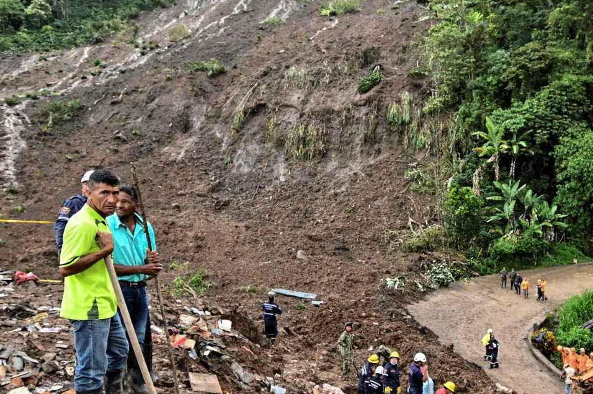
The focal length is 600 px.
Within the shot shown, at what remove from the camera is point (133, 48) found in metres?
46.1

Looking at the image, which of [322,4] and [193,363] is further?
[322,4]

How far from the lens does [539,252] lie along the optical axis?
23546 millimetres

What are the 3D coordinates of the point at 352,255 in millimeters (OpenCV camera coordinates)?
(2238, 2330, 23490)

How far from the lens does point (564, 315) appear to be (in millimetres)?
18157

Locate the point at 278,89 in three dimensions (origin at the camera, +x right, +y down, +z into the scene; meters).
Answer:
(-0.71, -5.70, 34.45)

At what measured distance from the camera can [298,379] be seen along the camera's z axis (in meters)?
10.6

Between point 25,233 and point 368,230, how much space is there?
12547 mm

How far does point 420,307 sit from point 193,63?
84.0 feet

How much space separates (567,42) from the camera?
26643 millimetres

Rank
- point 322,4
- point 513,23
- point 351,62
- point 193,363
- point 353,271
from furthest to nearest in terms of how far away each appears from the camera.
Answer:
point 322,4
point 351,62
point 513,23
point 353,271
point 193,363

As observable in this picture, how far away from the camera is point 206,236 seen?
24.9m

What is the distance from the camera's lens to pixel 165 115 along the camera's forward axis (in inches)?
1418

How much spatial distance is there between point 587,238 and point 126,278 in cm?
2376

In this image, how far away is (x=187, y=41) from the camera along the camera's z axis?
151ft

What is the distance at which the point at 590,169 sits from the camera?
23606mm

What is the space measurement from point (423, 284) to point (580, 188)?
855cm

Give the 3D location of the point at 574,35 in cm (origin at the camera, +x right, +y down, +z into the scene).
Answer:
(1288, -754, 2708)

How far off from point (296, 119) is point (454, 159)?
9130 millimetres

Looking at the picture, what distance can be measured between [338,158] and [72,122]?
630 inches

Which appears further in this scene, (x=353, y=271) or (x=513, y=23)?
(x=513, y=23)

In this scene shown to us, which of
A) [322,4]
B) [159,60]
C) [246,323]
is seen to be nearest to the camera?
[246,323]

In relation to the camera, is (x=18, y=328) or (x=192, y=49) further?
(x=192, y=49)
